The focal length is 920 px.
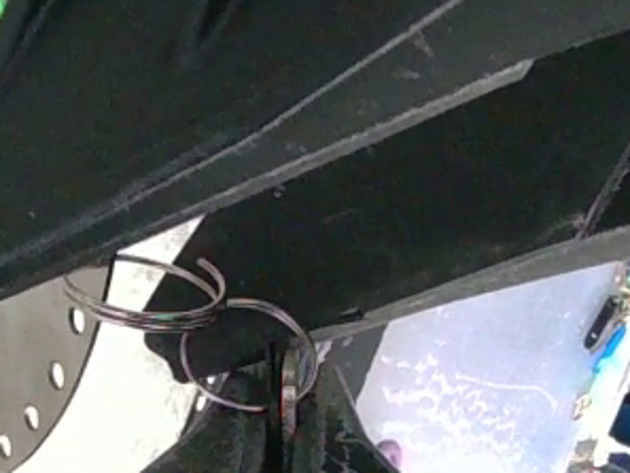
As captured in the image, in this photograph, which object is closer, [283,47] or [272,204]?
[283,47]

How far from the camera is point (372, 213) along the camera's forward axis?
12.7 cm

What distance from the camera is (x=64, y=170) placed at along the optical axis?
0.09 meters

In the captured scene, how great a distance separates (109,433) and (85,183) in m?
0.30

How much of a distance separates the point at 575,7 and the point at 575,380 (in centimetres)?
71.3

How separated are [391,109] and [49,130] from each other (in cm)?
3.5

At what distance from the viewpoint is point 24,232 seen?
0.297ft

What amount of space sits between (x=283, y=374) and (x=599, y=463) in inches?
32.79

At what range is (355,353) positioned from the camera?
1.561 feet

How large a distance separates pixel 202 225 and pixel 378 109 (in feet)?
0.21

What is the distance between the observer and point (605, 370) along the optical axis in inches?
31.00

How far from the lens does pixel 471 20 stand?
69 millimetres

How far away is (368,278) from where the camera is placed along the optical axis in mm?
124

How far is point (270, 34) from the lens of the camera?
8.1cm

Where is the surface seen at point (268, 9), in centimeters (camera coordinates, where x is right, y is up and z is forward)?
(-0.4, 2.0, 8.2)

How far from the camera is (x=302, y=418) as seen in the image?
0.362ft

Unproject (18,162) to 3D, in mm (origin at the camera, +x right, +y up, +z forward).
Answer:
(-30, 7, 93)

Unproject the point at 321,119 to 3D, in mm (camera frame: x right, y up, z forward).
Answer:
(1, 10, 78)

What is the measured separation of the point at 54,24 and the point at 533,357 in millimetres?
602
